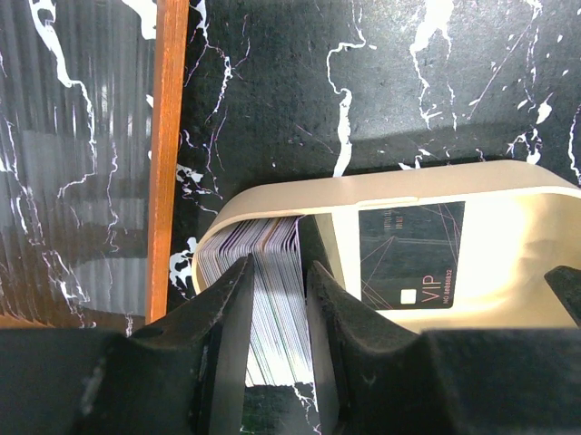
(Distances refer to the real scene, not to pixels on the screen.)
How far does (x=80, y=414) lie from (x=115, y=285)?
236 millimetres

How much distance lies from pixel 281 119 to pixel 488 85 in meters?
0.096

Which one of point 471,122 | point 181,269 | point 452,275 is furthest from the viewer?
point 181,269

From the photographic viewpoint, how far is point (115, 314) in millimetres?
256

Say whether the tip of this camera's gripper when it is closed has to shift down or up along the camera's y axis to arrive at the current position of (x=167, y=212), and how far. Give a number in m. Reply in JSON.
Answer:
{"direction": "up", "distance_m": 0.023}

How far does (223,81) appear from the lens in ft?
0.564

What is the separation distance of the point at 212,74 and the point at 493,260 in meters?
0.178

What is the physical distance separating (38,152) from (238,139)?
0.382ft

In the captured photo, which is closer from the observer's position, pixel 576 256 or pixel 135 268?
pixel 576 256

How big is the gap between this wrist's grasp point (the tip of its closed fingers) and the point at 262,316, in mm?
26

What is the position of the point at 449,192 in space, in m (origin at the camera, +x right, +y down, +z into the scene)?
(0.066, -0.011, 0.142)

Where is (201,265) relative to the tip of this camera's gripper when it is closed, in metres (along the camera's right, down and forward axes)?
(-0.033, 0.000, 0.000)

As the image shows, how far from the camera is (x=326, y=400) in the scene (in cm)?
7.9

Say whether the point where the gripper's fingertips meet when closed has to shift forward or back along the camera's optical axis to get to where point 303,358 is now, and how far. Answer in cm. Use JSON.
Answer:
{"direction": "forward", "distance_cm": 1.9}

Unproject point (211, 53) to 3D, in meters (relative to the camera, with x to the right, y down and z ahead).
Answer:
(-0.034, -0.078, 0.166)

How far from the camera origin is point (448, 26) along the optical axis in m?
0.151

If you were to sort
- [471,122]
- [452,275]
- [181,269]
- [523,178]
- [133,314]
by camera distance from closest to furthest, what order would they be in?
[523,178] < [471,122] < [452,275] < [181,269] < [133,314]

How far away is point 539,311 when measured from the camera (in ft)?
0.648

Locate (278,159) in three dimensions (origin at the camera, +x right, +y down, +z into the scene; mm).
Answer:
(-3, -32, 187)

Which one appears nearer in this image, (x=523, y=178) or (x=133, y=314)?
(x=523, y=178)

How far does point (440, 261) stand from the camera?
0.199 metres

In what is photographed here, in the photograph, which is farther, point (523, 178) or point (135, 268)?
point (135, 268)

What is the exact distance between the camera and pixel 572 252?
0.180m

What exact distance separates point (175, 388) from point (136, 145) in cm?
16.7

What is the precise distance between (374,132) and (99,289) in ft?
0.681

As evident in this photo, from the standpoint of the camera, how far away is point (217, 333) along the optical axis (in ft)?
0.236

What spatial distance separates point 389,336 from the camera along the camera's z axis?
7.0 centimetres
